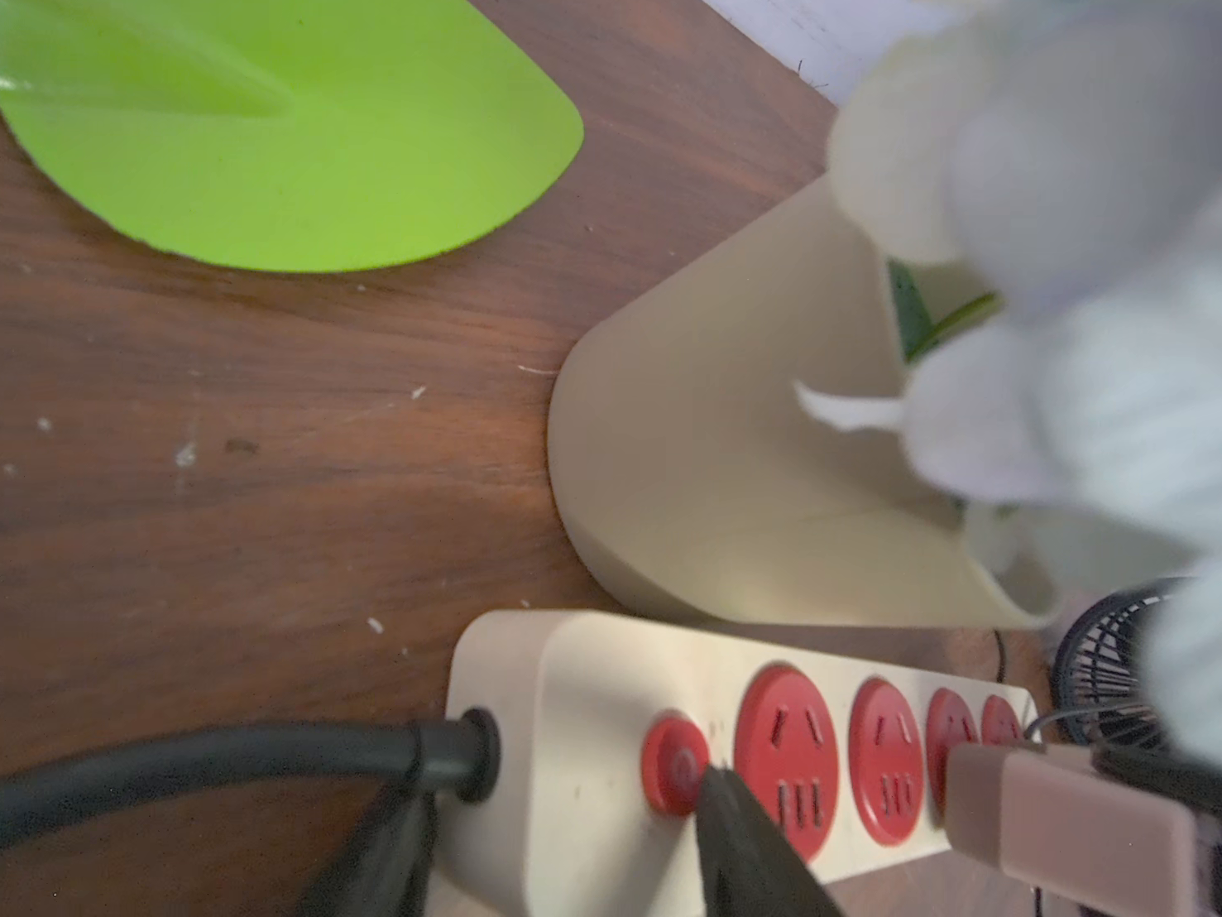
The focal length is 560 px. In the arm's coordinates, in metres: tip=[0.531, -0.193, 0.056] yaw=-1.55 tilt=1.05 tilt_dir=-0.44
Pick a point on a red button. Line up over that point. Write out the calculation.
Red button: at (673, 763)
Going straight down, the gripper lands at: (561, 765)
Gap right in the image ≈ 0.014 m
Gap up in the image ≈ 0.001 m
Image right, in the arm's axes = (cos(yaw), sin(yaw)) = (cos(-1.55), sin(-1.55)) = (0.021, -1.000)
Image up, in the arm's axes = (-sin(yaw), cos(yaw)) = (1.000, 0.021)
Move = gap right × image right + gap up × image up = 0.014 × (0.021, -1.000) + 0.001 × (1.000, 0.021) = (0.001, -0.014) m
Target = tip + move = (0.531, -0.193) + (0.001, -0.014) = (0.532, -0.207) m
Distance to move = √(0.001² + (-0.014)²) = 0.014 m
Lined up before the move (within 0.02 m)? 0.014 < 0.02, so yes
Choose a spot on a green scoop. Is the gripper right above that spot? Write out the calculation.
Green scoop: at (283, 122)
Going straight down, the gripper lands at: (561, 765)
Gap right in the image ≈ -0.063 m
Gap up in the image ≈ 0.103 m
Image right, in the arm's axes = (cos(yaw), sin(yaw)) = (cos(-1.55), sin(-1.55)) = (0.021, -1.000)
Image up, in the arm's axes = (-sin(yaw), cos(yaw)) = (1.000, 0.021)
Move = gap right × image right + gap up × image up = -0.063 × (0.021, -1.000) + 0.103 × (1.000, 0.021) = (0.102, 0.065) m
Target = tip + move = (0.531, -0.193) + (0.102, 0.065) = (0.633, -0.128) m
Distance to move = √(0.102² + 0.065²) = 0.121 m
Lined up (within 0.02 m)? 0.121 ≥ 0.02, so no
